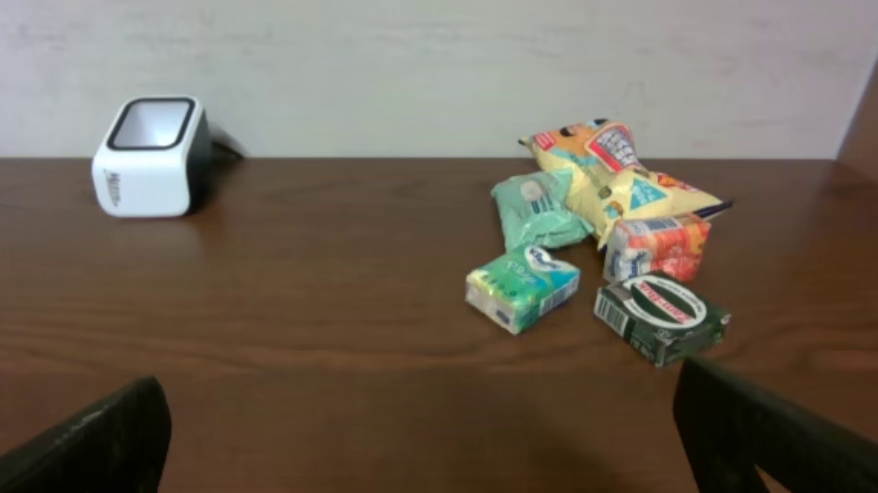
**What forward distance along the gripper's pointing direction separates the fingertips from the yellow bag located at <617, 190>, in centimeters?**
Around 34.1 centimeters

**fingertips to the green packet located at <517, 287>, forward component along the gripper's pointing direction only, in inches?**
Around 9.1 inches

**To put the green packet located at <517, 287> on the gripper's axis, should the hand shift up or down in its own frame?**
Down

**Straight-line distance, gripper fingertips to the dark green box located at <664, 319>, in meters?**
Around 0.289 meters

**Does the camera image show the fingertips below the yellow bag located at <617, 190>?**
Yes

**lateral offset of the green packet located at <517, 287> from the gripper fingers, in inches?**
Right by 2.9 inches

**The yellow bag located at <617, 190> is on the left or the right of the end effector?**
Right

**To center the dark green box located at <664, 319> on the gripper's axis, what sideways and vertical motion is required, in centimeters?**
Right by 16.8 centimeters; down by 11.8 centimeters

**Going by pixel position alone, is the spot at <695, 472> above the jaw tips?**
No

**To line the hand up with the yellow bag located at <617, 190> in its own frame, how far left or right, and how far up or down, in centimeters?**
Right by 18.0 centimeters; down by 7.7 centimeters

